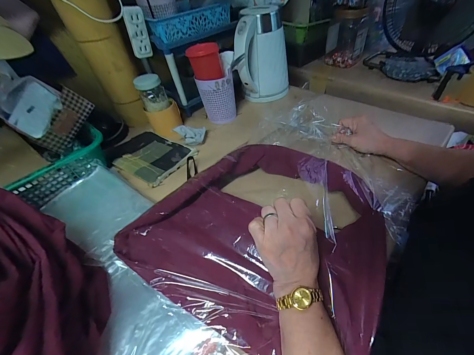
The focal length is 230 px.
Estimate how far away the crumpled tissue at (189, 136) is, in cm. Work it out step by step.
Endpoints: (173, 130), (206, 134)
True span: about 8.5 cm
Apparent span = sqrt((206 - 173)^2 + (134 - 130)^2) = 33 px
Depth = focal length * true span / apparent span = 230 * 8.5 / 33 = 59.2 cm
